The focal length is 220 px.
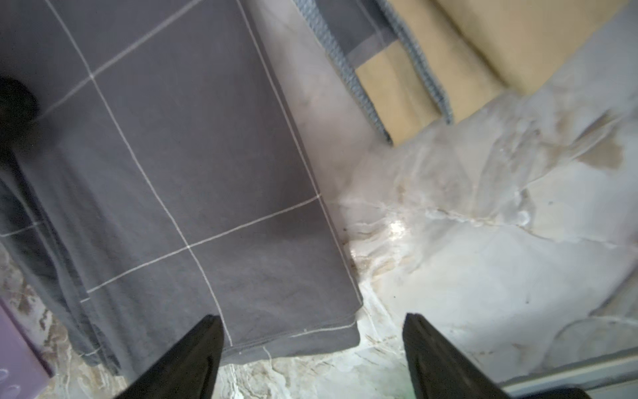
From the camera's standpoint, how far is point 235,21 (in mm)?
105

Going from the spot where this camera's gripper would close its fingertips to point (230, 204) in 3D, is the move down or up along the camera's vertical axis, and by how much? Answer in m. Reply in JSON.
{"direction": "up", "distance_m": 0.047}

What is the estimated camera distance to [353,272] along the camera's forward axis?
144mm

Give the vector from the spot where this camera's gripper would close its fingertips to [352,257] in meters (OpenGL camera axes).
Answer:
(0.023, 0.016, -0.047)

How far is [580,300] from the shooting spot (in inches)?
5.35

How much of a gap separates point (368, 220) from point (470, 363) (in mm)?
78

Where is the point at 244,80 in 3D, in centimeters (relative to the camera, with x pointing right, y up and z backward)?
(-3.5, 5.5, -11.3)

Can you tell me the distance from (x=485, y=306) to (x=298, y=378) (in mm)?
138

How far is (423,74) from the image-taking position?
10.7cm

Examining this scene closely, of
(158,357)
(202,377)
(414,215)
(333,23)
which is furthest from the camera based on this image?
(158,357)

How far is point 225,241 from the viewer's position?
134 millimetres

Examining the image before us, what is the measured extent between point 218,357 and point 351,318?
8.2 cm

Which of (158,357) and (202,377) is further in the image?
(158,357)

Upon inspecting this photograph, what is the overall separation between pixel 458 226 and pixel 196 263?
160 mm

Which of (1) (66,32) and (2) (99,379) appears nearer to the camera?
(1) (66,32)

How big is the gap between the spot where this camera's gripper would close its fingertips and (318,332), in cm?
6.0

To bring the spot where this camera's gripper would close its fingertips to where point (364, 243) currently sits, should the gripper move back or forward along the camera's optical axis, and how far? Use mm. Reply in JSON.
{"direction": "forward", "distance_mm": 44}

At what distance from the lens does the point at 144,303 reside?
14.6 cm

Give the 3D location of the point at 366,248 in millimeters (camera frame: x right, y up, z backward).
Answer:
(33, -29, -140)

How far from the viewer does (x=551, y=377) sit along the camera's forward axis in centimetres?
15.0

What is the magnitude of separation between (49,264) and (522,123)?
0.285 m

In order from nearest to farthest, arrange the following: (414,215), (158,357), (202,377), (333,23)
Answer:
1. (202,377)
2. (333,23)
3. (414,215)
4. (158,357)

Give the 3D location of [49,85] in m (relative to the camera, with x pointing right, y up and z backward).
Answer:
(-0.138, 0.055, -0.116)

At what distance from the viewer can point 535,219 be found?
12.7 cm

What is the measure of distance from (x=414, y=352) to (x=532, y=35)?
0.130 meters

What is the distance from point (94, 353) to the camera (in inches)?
6.32

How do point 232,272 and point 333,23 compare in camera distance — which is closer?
point 333,23
